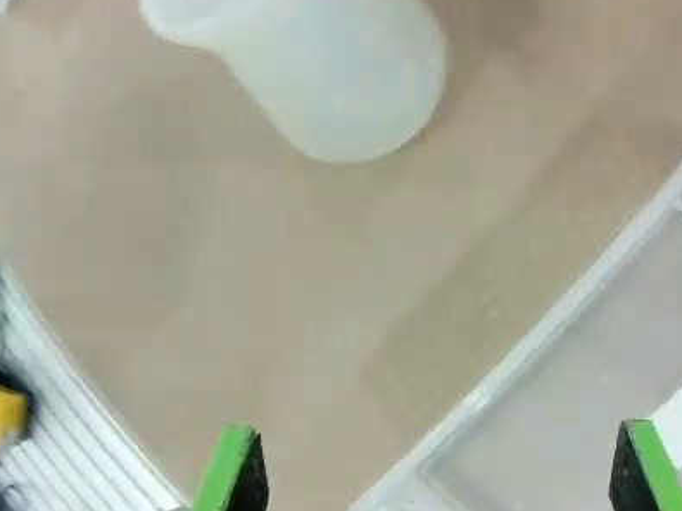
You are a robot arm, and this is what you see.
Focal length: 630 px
Between point column 489, row 140 and point column 164, row 246, the one more in the foreground is point column 489, row 140.
The camera is separated from point column 132, row 119 by 41.8 cm.
The 3D distance between point column 28, row 59 and point column 164, row 246 comes to 21.8 cm.
Of point column 670, row 49 and point column 19, row 337, the one with the larger depth is point column 19, row 337.
